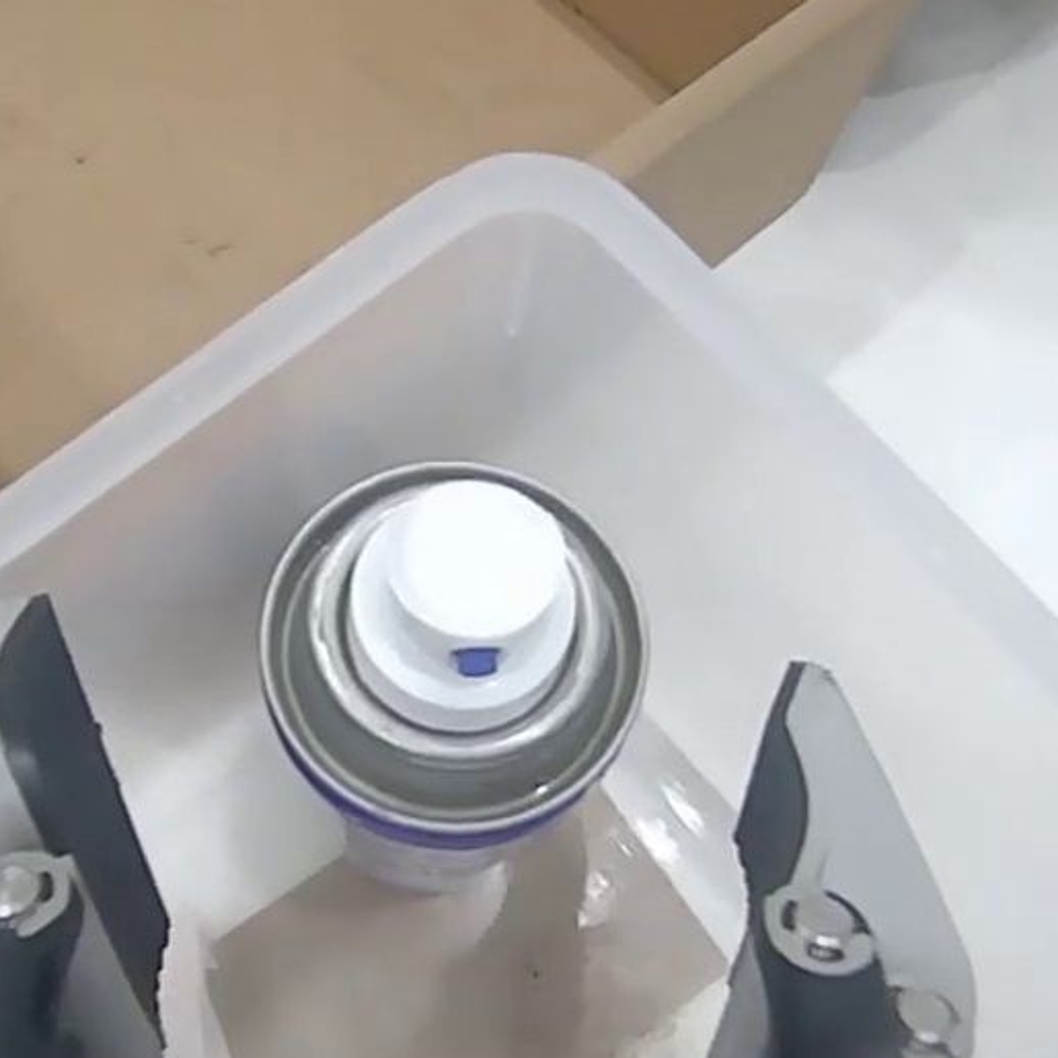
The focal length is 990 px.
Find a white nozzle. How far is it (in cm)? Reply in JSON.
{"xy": [465, 594], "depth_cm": 8.6}
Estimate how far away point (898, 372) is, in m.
0.230
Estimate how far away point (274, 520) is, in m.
0.143
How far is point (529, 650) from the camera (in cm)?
9.3
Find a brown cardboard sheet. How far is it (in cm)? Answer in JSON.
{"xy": [35, 29], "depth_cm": 24.8}
